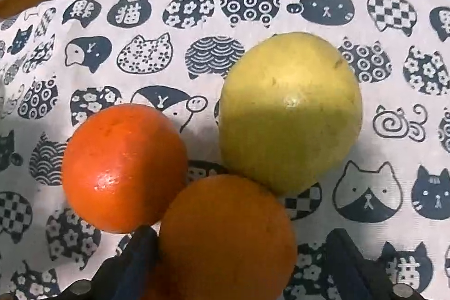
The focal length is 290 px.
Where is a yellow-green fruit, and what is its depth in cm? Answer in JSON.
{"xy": [290, 111], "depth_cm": 10.8}
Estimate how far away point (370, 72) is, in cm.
16.7
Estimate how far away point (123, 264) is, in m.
0.084
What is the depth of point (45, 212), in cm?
15.1
